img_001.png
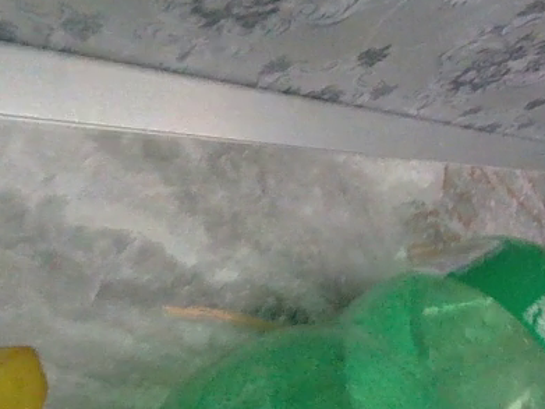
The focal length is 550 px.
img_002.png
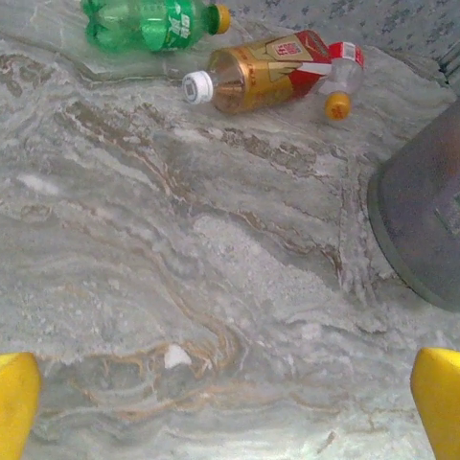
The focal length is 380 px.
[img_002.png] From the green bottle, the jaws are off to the right as seen in the photo.
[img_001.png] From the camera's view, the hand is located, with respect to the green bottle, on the left.
